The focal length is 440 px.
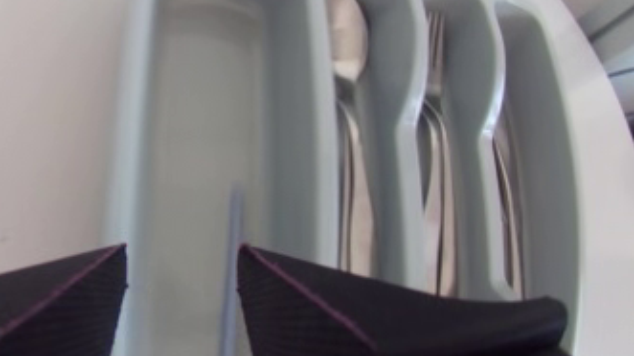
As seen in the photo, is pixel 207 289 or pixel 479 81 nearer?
pixel 207 289

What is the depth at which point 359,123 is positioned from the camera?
0.831 feet

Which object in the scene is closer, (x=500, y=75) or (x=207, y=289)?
(x=207, y=289)

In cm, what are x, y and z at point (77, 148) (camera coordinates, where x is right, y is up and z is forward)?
(-11.8, 1.4, 19.3)

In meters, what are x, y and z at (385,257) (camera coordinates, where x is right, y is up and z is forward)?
(0.039, -0.043, 0.236)

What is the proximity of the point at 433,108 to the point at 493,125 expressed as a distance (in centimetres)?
4.2

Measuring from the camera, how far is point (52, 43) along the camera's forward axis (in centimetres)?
19.9

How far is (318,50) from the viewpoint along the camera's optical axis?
0.195 metres

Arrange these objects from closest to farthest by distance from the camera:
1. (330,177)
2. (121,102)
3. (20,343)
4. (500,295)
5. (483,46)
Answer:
(20,343) < (121,102) < (330,177) < (500,295) < (483,46)

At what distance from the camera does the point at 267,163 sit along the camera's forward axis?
226 millimetres

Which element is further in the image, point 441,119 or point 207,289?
point 441,119

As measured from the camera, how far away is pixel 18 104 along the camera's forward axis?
185mm

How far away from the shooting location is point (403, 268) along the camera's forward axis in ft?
0.736

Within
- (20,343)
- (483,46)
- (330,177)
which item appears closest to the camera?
(20,343)

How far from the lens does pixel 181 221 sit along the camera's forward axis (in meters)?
0.205

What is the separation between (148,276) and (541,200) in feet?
0.843

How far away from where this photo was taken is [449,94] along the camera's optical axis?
0.927ft

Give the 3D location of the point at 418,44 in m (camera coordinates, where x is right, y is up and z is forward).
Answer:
(0.059, 0.070, 0.229)

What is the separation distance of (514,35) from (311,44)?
0.617ft

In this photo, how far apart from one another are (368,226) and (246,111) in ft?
0.300

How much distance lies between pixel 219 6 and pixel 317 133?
11.1 cm

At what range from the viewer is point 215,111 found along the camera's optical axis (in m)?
0.225

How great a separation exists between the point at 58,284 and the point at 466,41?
0.912ft
